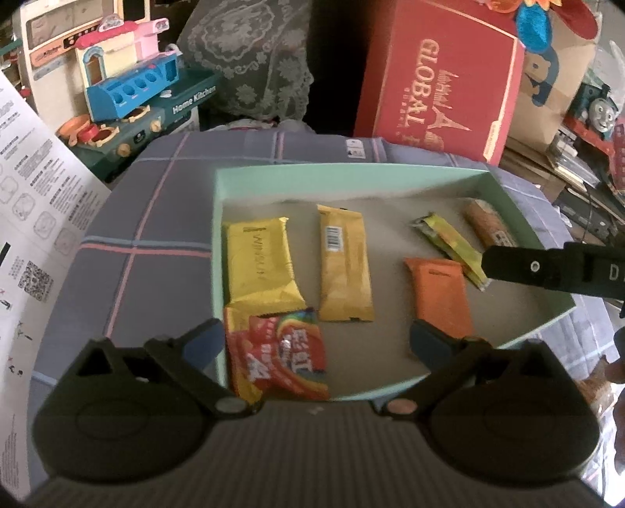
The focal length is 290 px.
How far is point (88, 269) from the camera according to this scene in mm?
255

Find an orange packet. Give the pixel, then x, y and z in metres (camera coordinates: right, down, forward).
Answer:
(441, 296), at (0.123, 0.045, 0.263)

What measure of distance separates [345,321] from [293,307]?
0.050 metres

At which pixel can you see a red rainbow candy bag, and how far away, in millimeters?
[281, 356], 214 millimeters

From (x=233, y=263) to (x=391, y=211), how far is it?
0.203 metres

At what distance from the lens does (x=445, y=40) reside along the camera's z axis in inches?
16.67

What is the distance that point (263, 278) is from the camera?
255mm

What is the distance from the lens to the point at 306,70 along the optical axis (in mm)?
712

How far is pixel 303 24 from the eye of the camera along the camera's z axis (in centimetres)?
65.1

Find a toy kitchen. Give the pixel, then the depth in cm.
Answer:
(129, 93), 53.0 cm

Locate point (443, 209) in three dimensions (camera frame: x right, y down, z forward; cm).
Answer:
(17.9, -5.8, 37.5)

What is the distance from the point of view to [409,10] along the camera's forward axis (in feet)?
1.315

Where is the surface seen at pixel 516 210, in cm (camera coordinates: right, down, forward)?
(27.7, -5.5, 33.0)

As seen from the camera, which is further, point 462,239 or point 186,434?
point 462,239

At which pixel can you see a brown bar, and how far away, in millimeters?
(490, 229), 332 millimeters

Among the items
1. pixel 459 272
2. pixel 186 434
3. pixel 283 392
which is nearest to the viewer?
pixel 186 434

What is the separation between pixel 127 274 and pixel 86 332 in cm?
7.8

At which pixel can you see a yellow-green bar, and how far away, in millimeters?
[449,244], 311 millimeters

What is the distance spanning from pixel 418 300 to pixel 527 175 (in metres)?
0.647

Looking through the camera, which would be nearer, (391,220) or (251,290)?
(251,290)

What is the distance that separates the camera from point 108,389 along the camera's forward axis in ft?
0.174

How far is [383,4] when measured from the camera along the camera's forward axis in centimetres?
41.4

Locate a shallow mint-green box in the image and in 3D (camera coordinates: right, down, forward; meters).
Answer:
(351, 172), at (0.042, -0.091, 0.328)
